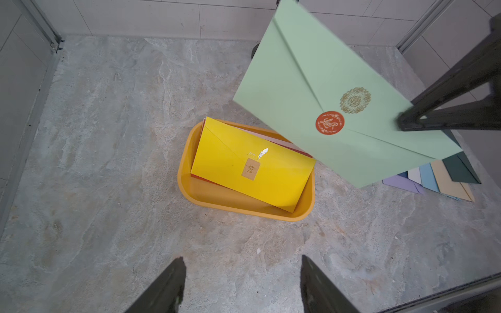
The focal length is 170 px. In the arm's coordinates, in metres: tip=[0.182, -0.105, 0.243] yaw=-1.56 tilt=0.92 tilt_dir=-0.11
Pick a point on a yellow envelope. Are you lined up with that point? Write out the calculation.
Yellow envelope: pixel (246, 163)
Where the gripper would land if lowered vertically: (223, 254)
Gap right in the image: about 0.033 m
Gap up in the image: about 0.144 m
Image right, in the arm's axes = (cos(yaw), sin(yaw)) = (cos(-1.56), sin(-1.56)) = (0.011, -1.000)
Image up, in the arm's axes = (-sin(yaw), cos(yaw)) = (1.000, 0.011)
Move = gap right * image right + gap up * image up = 0.033 * (0.011, -1.000) + 0.144 * (1.000, 0.011) = (0.144, -0.031) m
Target = tip + move = (0.182, -0.105) + (0.144, -0.031) = (0.326, -0.136) m
Distance to move = sqrt(0.144^2 + (-0.031)^2) = 0.147 m
Lined up (within 0.02 m)? 0.147 >= 0.02, so no
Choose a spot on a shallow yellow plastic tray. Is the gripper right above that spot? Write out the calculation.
Shallow yellow plastic tray: pixel (206, 193)
Where the gripper would land if lowered vertically: (223, 254)
Gap right in the image: about -0.038 m
Gap up in the image: about 0.099 m
Image right, in the arm's axes = (cos(yaw), sin(yaw)) = (cos(-1.56), sin(-1.56)) = (0.011, -1.000)
Image up, in the arm's axes = (-sin(yaw), cos(yaw)) = (1.000, 0.011)
Move = gap right * image right + gap up * image up = -0.038 * (0.011, -1.000) + 0.099 * (1.000, 0.011) = (0.099, 0.039) m
Target = tip + move = (0.182, -0.105) + (0.099, 0.039) = (0.281, -0.066) m
Distance to move = sqrt(0.099^2 + 0.039^2) = 0.106 m
Lined up (within 0.02 m)? 0.106 >= 0.02, so no
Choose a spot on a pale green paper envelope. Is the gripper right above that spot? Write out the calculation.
Pale green paper envelope: pixel (305, 68)
Where the gripper would land if lowered vertically: (223, 254)
Gap right in the image: about 0.066 m
Gap up in the image: about 0.165 m
Image right, in the arm's axes = (cos(yaw), sin(yaw)) = (cos(-1.56), sin(-1.56)) = (0.011, -1.000)
Image up, in the arm's axes = (-sin(yaw), cos(yaw)) = (1.000, 0.011)
Move = gap right * image right + gap up * image up = 0.066 * (0.011, -1.000) + 0.165 * (1.000, 0.011) = (0.166, -0.064) m
Target = tip + move = (0.182, -0.105) + (0.166, -0.064) = (0.348, -0.169) m
Distance to move = sqrt(0.166^2 + (-0.064)^2) = 0.178 m
Lined up (within 0.02 m)? 0.178 >= 0.02, so no
